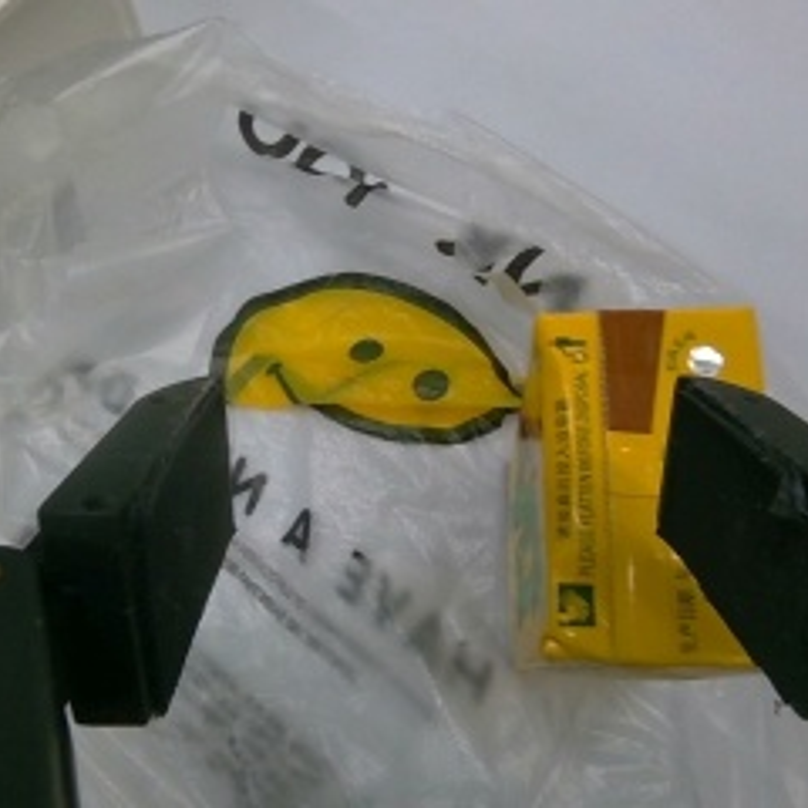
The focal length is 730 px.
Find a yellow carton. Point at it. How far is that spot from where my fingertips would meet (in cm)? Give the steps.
Where the fingertips would meet: pixel (463, 446), depth ≈ 11.2 cm
Yellow carton: pixel (607, 597), depth ≈ 11.9 cm
Ahead = object depth - fingertip depth = 11.9 - 11.2 = 0.7 cm
Right of the fingertips ≈ 2.4 cm
Down from the fingertips ≈ 2.5 cm
Total distance = √(ahead² + right² + down²) = √(0.7² + 2.4² + 2.5²) = 3.5 cm
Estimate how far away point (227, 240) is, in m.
0.268
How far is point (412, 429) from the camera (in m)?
0.240
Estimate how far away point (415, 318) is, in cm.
25.3
